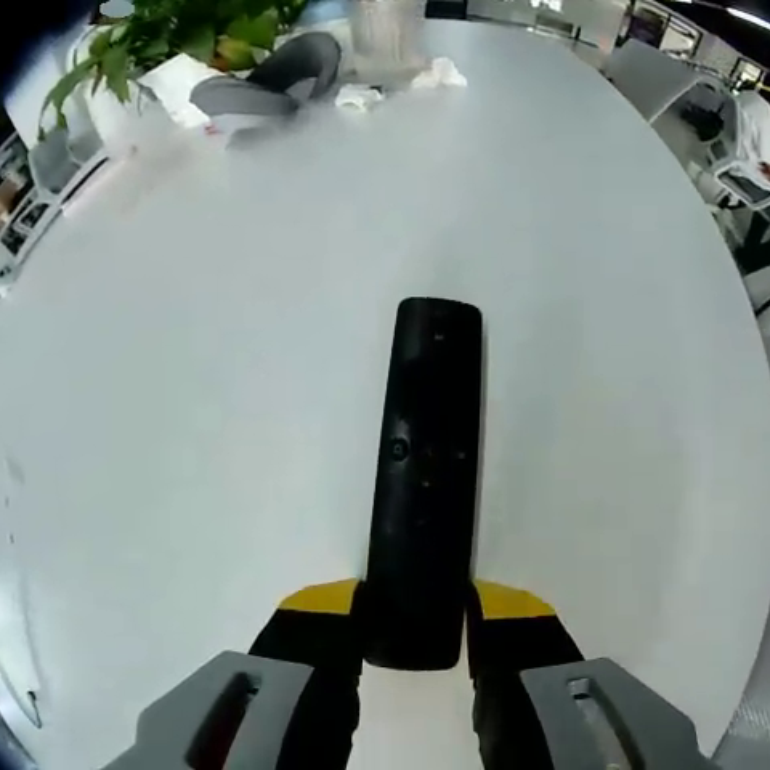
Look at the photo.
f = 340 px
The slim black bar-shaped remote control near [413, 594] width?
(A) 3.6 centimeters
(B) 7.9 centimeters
(A)
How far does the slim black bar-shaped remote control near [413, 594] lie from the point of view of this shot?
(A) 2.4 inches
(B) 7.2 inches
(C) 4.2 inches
(C)
